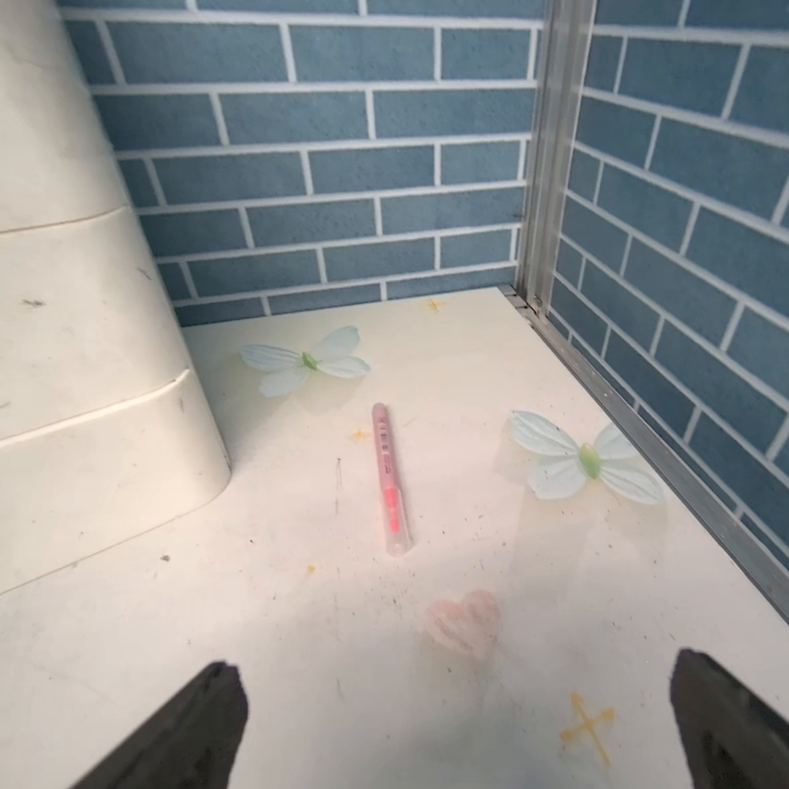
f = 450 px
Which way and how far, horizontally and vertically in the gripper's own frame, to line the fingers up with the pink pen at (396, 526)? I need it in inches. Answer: left 1.2 and down 3.2
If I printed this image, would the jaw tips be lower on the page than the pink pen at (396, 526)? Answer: yes
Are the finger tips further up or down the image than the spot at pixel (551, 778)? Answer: up
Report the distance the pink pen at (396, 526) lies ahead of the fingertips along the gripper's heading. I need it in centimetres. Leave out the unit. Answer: 14.5
